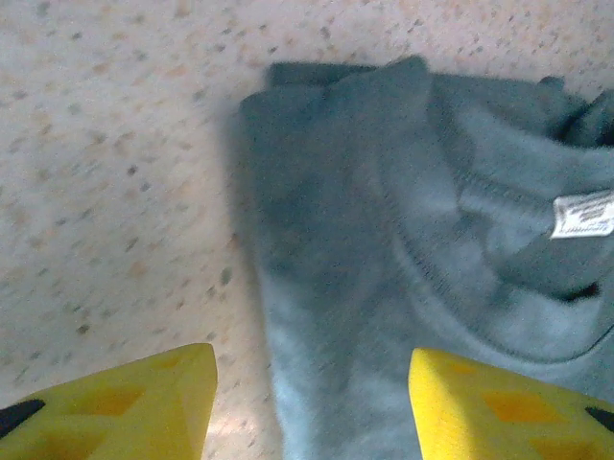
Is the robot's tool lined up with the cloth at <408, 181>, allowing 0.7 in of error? No
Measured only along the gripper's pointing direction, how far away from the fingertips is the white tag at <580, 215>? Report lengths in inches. 2 in
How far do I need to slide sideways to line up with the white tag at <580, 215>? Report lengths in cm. 10 cm right
